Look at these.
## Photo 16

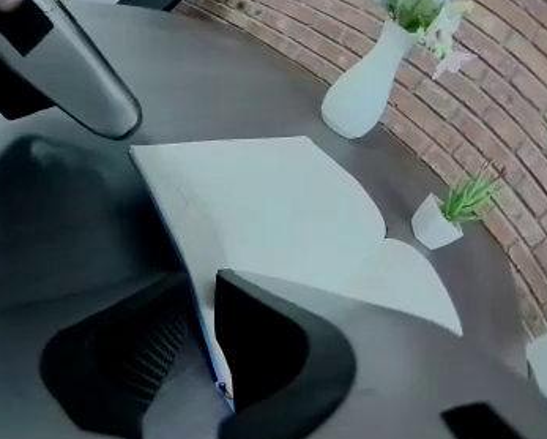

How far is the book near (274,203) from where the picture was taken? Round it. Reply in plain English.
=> I'd estimate 0.20m.
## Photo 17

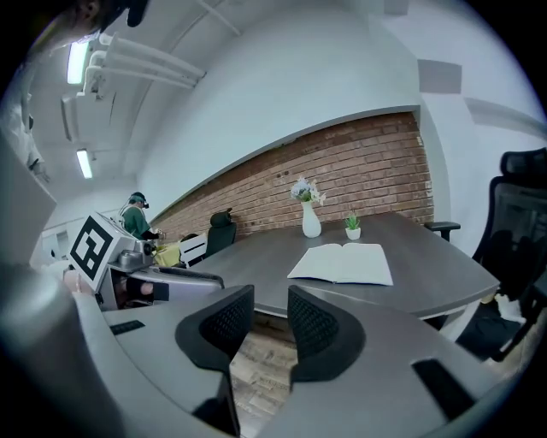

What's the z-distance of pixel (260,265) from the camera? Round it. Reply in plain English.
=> That's 0.54m.
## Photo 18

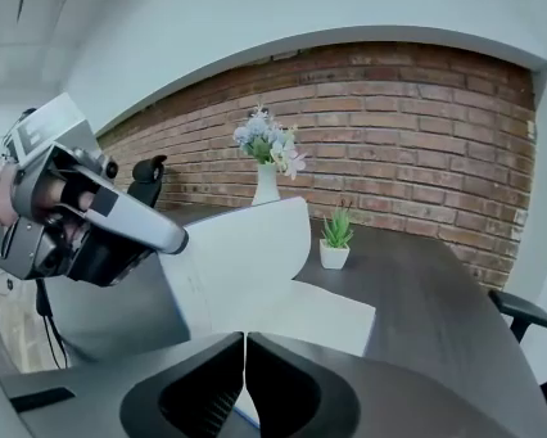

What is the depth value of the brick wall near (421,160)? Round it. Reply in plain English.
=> The brick wall near (421,160) sits about 0.60m away.
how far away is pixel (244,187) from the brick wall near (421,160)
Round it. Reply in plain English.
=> Just about 0.74m.
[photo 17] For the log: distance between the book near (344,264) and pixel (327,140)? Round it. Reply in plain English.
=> ~0.88m
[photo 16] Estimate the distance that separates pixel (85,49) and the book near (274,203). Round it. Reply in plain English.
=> roughly 0.17m
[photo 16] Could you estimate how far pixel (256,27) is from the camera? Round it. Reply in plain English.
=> It's about 0.69m away.
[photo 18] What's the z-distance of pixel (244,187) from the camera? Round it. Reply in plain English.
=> Approximately 0.93m.
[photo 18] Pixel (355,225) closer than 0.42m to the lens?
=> no
